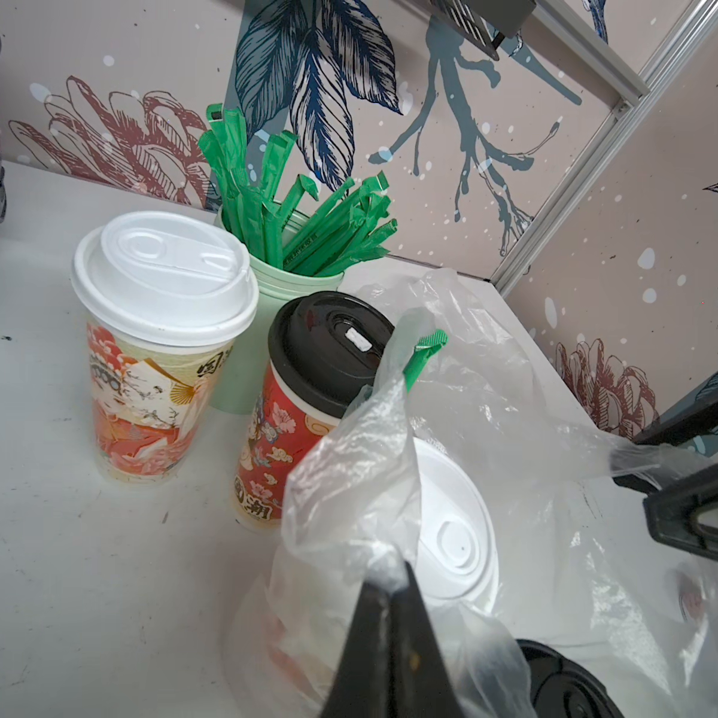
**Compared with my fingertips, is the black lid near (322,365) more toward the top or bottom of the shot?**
top

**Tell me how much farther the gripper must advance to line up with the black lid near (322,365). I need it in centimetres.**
12.3

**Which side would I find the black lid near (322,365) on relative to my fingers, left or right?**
left

